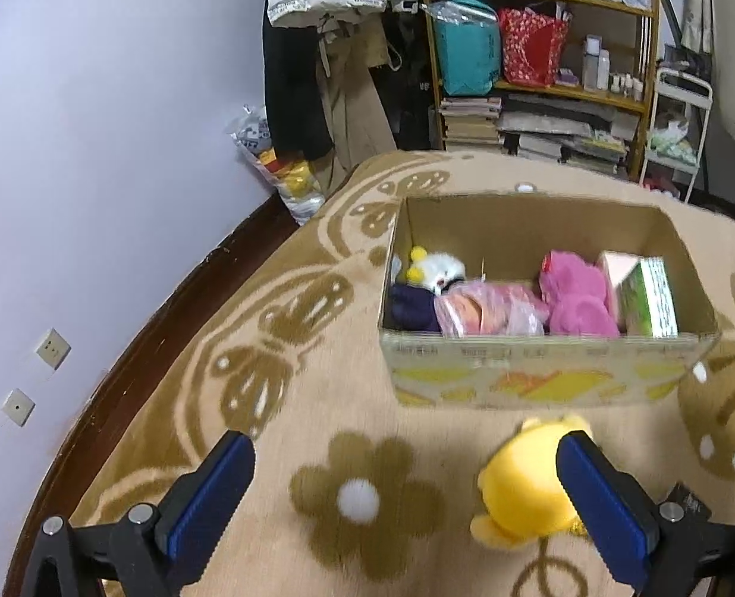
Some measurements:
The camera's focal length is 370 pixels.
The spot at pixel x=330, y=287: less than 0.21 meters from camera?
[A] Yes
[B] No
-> [B]
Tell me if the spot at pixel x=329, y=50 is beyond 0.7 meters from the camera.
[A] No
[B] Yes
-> [B]
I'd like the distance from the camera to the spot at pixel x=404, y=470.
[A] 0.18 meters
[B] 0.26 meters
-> [B]
